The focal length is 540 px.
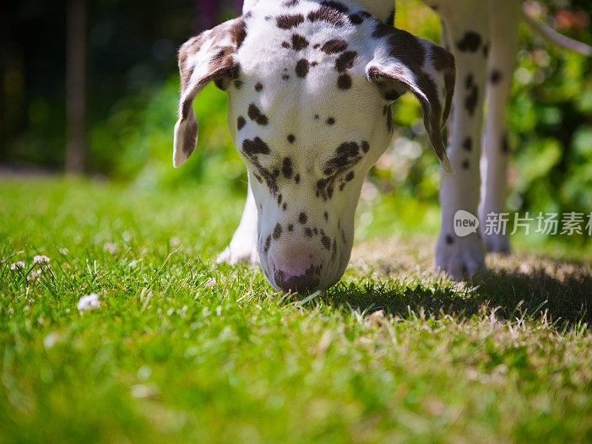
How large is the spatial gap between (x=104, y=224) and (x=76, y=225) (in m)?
0.19

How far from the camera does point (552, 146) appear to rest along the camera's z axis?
5.10 m

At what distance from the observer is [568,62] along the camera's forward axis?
516cm

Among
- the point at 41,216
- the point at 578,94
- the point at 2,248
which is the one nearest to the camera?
the point at 2,248

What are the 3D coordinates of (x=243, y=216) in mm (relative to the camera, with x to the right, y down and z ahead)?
(-300, -31, 3098)

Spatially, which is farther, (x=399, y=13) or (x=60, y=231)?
(x=399, y=13)

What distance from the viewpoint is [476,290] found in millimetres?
2465

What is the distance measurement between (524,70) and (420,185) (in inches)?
61.7

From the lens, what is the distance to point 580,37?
206 inches

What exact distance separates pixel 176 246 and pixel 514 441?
2.29 m

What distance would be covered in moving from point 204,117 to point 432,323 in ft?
18.5

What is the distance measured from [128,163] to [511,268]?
6.65m

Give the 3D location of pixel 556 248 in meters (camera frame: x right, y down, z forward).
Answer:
(2.34, 0.24, 4.83)

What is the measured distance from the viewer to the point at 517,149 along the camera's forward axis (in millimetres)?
5456

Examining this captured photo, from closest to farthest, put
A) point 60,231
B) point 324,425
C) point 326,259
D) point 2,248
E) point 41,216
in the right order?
point 324,425, point 326,259, point 2,248, point 60,231, point 41,216

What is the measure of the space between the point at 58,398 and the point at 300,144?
1242mm

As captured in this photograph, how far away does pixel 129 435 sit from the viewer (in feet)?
3.93

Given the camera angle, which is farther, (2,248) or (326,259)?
(2,248)

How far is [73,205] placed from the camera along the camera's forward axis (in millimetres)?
5075

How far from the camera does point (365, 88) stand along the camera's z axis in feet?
7.17

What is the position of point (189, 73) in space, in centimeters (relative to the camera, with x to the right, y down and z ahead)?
(-47, -66, 241)

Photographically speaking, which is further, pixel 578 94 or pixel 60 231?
pixel 578 94

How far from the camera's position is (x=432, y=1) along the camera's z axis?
2.90 metres
